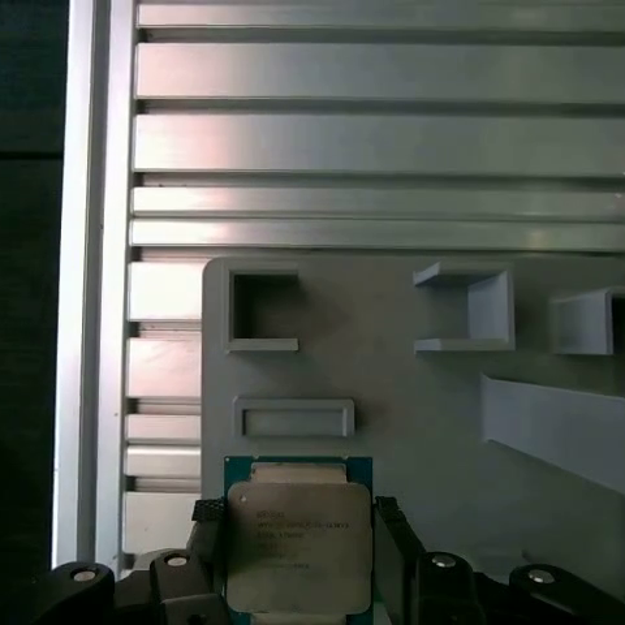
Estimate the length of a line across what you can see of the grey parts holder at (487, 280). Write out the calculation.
Actual size ≈ 3.9 cm
Opposite edges: (464, 262), (464, 350)
Apparent size = 350 − 262 = 88 px
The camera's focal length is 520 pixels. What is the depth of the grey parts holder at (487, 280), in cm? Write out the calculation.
Distance = focal length × actual size ÷ apparent size = 520 × 3.9 ÷ 88 = 23.0 cm
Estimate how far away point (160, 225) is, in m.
0.273
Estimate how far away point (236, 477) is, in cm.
16.4
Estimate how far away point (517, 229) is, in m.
0.269
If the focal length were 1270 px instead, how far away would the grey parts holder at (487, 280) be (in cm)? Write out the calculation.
Distance = focal length × actual size ÷ apparent size = 1270 × 3.9 ÷ 88 = 56.3 cm
